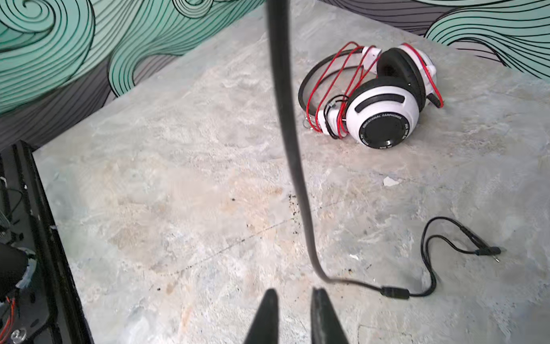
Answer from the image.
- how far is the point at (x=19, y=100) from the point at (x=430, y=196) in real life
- 76.7 cm
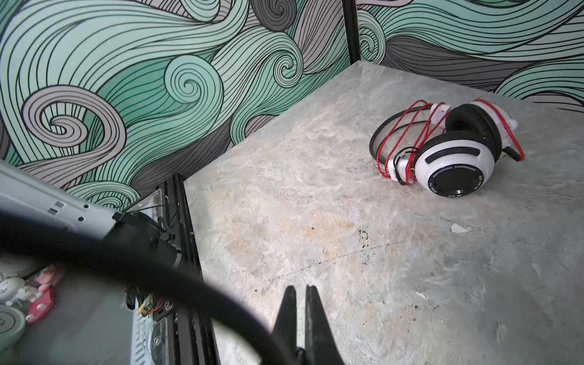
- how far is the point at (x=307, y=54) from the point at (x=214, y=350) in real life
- 75.8 cm
